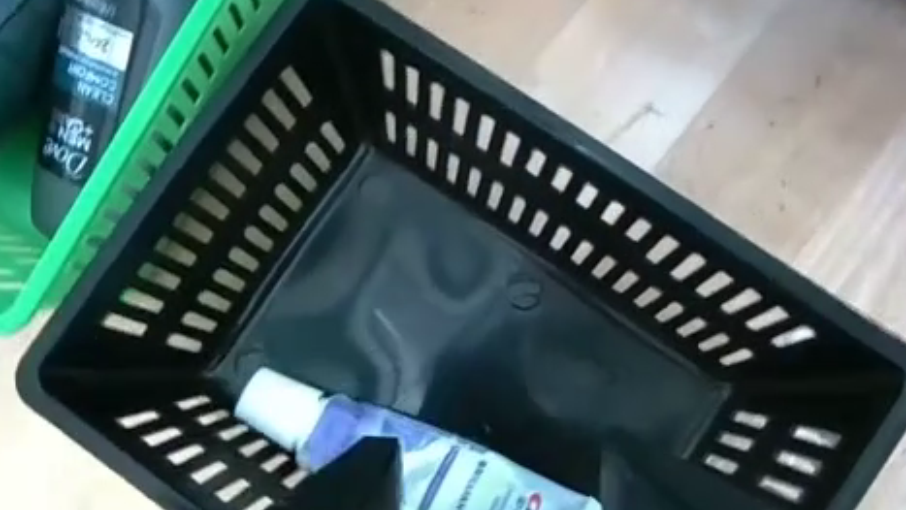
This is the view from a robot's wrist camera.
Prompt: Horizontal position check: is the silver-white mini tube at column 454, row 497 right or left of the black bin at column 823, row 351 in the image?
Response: Left

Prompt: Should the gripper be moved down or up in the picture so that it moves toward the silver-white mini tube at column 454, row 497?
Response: Down

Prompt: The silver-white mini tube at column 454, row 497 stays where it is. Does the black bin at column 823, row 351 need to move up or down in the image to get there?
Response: Down

